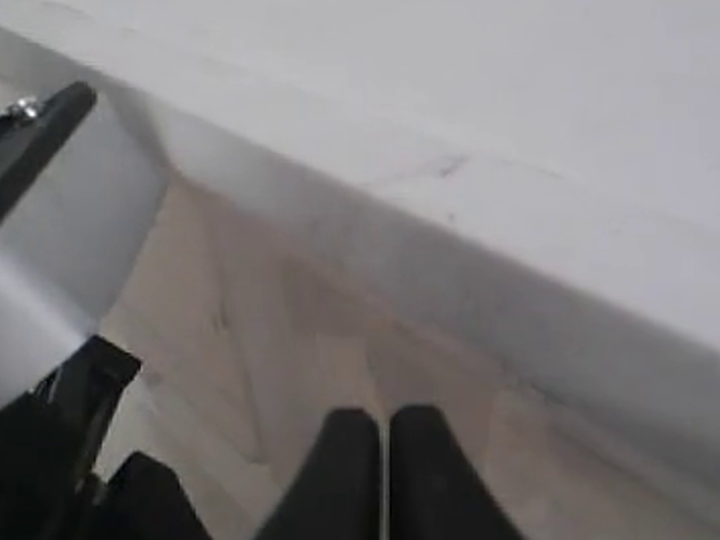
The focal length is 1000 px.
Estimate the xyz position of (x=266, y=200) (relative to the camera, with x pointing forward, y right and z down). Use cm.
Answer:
(16.2, -1.5, -1.1)

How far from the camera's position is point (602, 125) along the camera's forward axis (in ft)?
0.501

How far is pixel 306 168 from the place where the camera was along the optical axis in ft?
0.476

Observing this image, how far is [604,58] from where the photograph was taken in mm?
177

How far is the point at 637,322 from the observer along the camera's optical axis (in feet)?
0.332

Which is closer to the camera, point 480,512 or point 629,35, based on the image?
point 480,512

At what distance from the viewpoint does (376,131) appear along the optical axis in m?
0.149

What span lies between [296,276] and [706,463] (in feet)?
0.310

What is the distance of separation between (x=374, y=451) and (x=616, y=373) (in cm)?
2.7

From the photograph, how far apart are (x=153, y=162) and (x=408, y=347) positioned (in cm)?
7.3

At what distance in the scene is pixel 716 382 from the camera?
9.5cm

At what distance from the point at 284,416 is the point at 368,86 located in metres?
0.076

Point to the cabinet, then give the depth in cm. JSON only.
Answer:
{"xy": [661, 68], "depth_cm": 16.8}

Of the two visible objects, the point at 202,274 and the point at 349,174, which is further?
the point at 202,274

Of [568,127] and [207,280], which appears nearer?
[568,127]

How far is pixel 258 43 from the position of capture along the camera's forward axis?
215 millimetres

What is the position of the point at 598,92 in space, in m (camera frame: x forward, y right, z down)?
(0.164, 0.039, -0.029)

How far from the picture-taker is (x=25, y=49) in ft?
0.783
